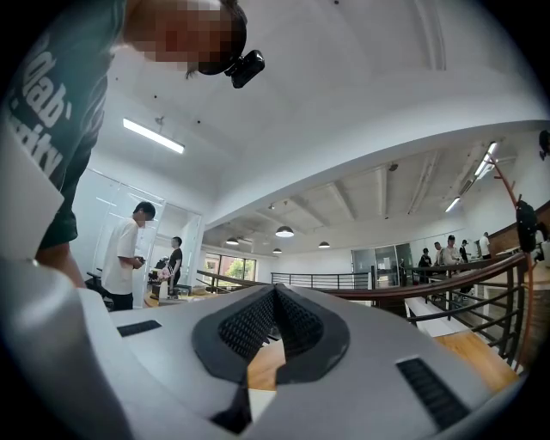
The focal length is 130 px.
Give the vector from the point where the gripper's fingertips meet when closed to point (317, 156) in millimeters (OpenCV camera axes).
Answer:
(485, -773, 1253)

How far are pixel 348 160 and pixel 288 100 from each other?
171.2 cm

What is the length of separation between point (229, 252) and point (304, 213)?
3.733 metres

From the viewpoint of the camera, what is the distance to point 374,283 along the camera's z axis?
3.804 m

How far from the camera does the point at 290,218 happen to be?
5.480 m

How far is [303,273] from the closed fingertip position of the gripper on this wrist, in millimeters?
6679

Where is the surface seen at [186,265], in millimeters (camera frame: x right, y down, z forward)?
(-2193, 1109, 2724)

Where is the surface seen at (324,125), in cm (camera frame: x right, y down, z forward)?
(64.7, -125.9, 144.0)

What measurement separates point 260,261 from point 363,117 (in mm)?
6489

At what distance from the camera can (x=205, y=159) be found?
290.3 centimetres

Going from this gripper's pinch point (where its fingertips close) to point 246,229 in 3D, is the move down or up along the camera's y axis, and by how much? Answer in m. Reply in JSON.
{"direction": "down", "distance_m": 0.435}

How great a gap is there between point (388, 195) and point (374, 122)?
363.3 cm

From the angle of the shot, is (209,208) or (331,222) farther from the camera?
(331,222)

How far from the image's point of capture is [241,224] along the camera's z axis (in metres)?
5.985

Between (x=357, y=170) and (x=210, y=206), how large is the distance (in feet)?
10.675

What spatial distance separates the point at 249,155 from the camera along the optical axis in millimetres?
2611

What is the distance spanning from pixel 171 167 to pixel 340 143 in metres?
3.663

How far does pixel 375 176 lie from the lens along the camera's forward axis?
306.8 centimetres

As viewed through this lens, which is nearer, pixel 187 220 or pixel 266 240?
pixel 187 220

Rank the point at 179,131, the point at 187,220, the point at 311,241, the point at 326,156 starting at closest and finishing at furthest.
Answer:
the point at 326,156 < the point at 179,131 < the point at 187,220 < the point at 311,241

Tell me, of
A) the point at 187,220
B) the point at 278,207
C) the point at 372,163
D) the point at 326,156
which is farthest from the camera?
the point at 278,207

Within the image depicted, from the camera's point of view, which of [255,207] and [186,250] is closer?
[255,207]

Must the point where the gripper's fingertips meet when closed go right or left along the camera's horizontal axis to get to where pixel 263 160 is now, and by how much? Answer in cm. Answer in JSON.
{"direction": "left", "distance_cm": 20.6}

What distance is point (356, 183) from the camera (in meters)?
3.479

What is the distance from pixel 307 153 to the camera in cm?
148.9

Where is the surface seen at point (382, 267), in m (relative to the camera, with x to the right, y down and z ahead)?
(4.793, 2.139, 4.649)

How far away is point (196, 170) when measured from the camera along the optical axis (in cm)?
308.6
